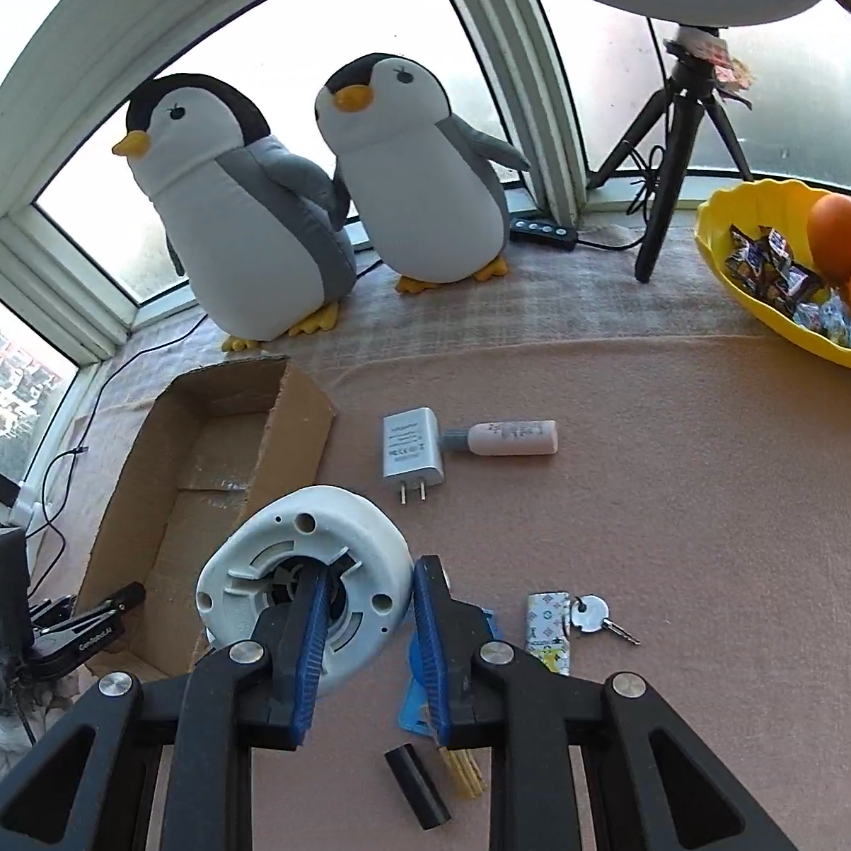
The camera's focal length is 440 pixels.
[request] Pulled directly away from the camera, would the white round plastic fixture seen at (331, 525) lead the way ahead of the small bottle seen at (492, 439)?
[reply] no
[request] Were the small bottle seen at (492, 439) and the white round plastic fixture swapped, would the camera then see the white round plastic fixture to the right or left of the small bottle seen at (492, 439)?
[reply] right
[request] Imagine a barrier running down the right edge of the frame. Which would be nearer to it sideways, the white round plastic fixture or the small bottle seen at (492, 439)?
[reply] the small bottle
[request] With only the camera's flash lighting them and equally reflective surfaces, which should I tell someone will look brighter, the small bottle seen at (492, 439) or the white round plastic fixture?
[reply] the white round plastic fixture
